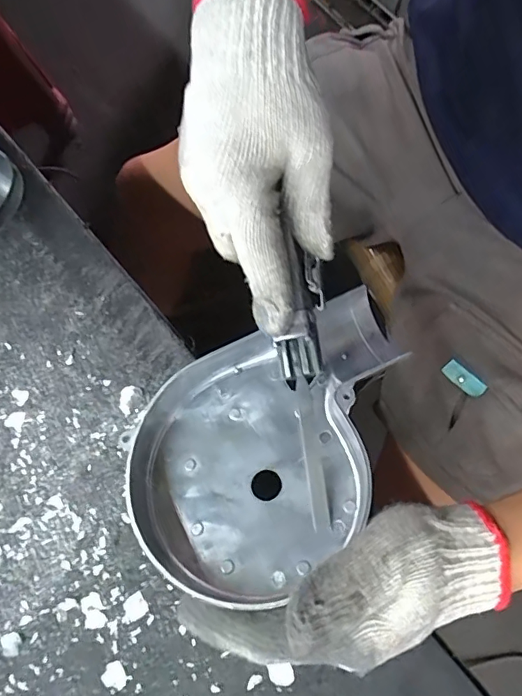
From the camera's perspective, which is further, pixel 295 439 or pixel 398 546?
pixel 295 439

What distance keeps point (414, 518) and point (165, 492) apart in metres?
0.150

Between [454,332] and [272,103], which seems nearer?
[272,103]

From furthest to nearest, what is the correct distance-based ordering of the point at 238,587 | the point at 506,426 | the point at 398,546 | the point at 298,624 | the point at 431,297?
1. the point at 431,297
2. the point at 506,426
3. the point at 238,587
4. the point at 398,546
5. the point at 298,624

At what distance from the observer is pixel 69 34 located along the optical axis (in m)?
0.948

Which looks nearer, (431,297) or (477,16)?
(477,16)

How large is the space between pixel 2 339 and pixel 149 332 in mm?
104

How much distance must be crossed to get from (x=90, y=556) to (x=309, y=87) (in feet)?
1.031

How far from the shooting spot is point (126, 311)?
1.156 ft

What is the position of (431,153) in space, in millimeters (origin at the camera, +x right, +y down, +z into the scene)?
(153, -174, 440)

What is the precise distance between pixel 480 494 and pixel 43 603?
36.5 cm

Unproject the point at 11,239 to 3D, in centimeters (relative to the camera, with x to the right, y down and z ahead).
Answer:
(-18.2, -7.9, 35.7)

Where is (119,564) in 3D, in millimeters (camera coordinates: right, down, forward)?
(-93, 141, 321)

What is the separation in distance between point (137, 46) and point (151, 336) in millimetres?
942

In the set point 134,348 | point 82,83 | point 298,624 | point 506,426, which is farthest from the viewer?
point 82,83

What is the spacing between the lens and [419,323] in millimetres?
510

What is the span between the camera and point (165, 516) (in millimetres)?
301

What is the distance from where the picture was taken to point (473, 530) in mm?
267

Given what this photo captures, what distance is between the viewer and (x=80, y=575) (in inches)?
12.59

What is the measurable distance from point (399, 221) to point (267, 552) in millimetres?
337

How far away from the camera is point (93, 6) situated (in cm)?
94.3

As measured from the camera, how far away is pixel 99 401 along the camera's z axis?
1.118 feet

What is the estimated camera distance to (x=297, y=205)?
0.284 meters
